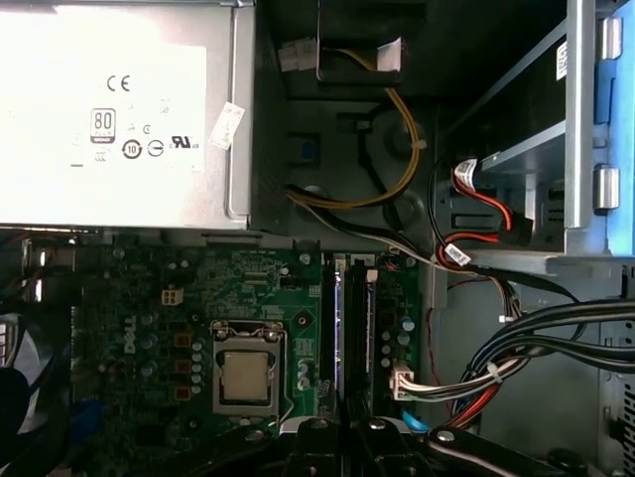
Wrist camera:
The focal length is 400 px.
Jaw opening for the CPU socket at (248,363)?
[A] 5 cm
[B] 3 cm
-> A
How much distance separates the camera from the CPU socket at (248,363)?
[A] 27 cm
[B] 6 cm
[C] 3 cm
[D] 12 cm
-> A
